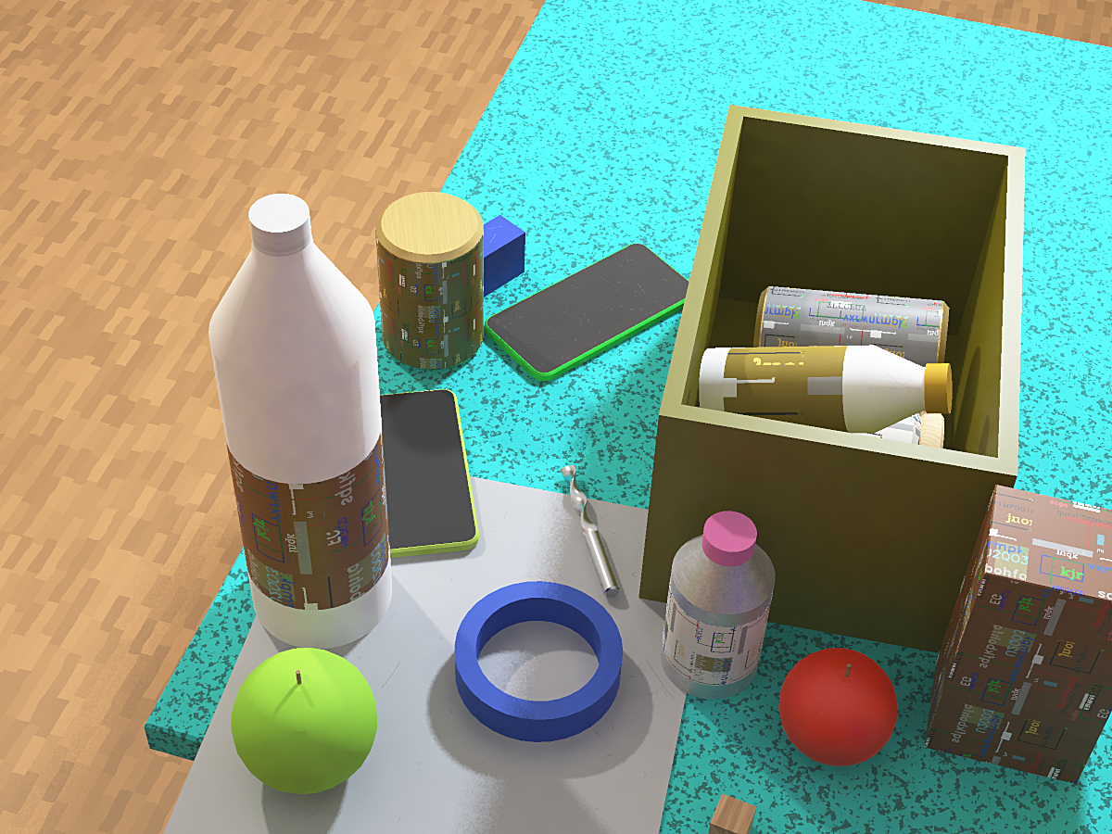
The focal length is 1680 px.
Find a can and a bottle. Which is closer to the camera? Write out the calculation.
Can: at (431, 280), depth ≈ 114.1 cm
Bottle: at (823, 385), depth ≈ 99.6 cm
Depths: 99.6 < 114.1
Closer to the camera: bottle
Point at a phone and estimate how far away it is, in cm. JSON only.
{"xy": [588, 311], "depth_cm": 124.4}
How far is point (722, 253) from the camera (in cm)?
118.7
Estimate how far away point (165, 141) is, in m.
2.678
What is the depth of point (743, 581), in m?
0.957
